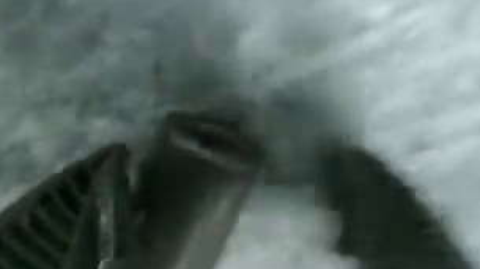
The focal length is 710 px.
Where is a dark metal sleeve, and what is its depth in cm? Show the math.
Pixel: (197, 176)
Edges: (134, 207), (222, 248)
Size in the image = √((222 - 134)² + (248 - 207)²) = 97 px
Real size ≈ 1.5 cm
Depth = focal length × real size / size in the image = 710 × 1.5 / 97 = 11.0 cm
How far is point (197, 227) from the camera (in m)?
0.110
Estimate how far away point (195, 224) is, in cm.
11.0
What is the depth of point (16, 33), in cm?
12.5
